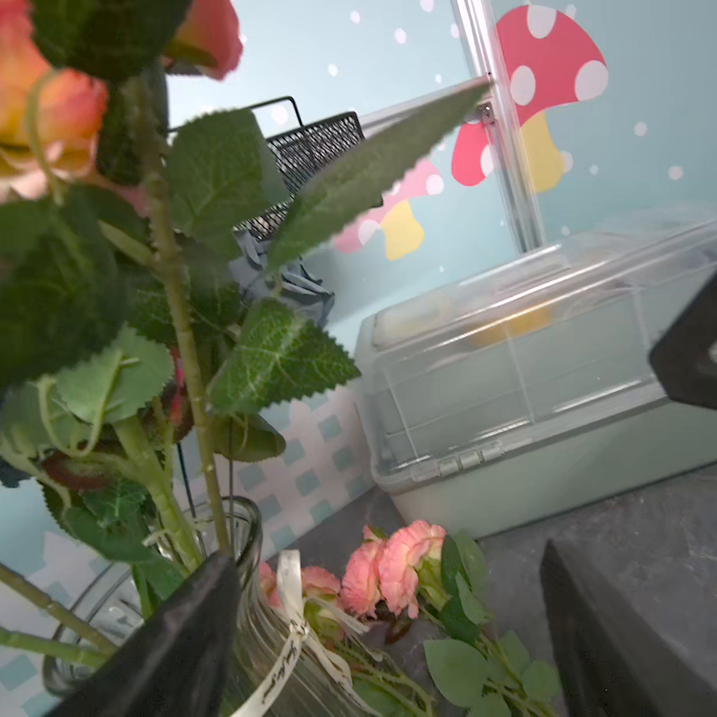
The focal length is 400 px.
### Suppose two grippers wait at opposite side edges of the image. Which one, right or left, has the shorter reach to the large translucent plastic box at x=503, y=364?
right

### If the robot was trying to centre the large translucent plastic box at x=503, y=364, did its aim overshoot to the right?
no

